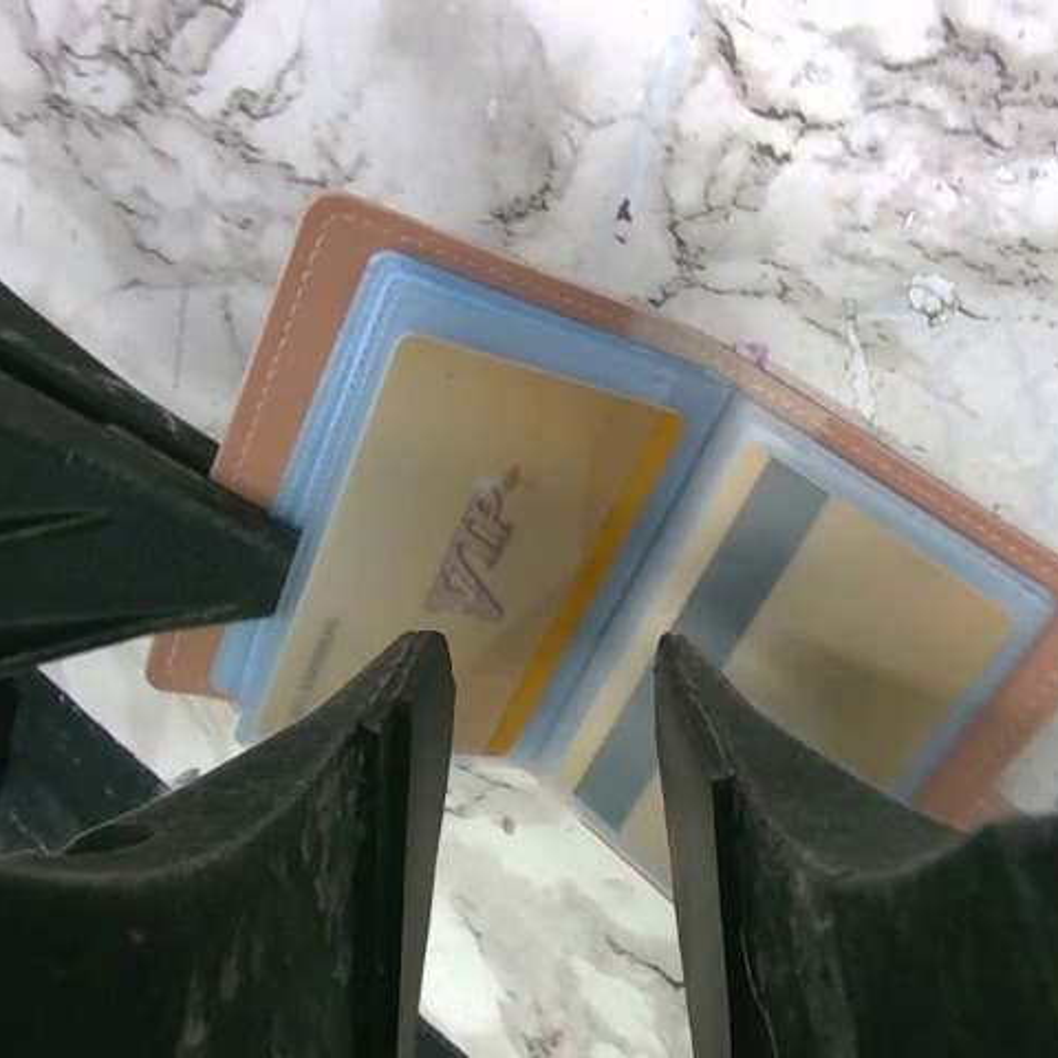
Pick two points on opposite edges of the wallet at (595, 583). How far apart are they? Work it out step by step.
True size ~ 14.4 cm
Edge pixels: (226, 439), (1018, 749)
Size in pixels = sqrt((1018 - 226)**2 + (749 - 439)**2) = 851 px
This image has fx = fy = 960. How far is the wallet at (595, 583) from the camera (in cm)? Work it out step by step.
Distance from the camera = focal length * true size / size in pixels = 960 * 14.4 / 851 = 16.2 cm
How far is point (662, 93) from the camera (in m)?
0.179
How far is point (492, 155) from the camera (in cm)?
20.1
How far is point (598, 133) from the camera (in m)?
0.187
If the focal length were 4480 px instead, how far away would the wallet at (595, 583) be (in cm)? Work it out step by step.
Distance from the camera = focal length * true size / size in pixels = 4480 * 14.4 / 851 = 75.8 cm
